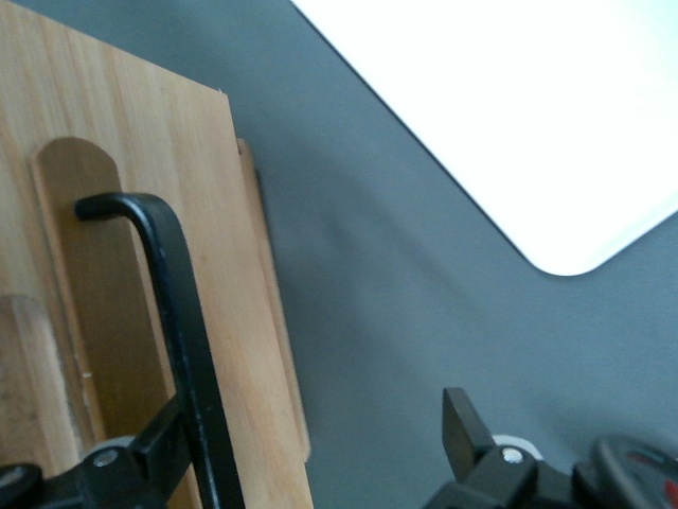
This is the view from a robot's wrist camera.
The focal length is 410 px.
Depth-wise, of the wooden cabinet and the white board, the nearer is the wooden cabinet.
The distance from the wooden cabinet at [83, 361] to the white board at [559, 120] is 34.3 cm.
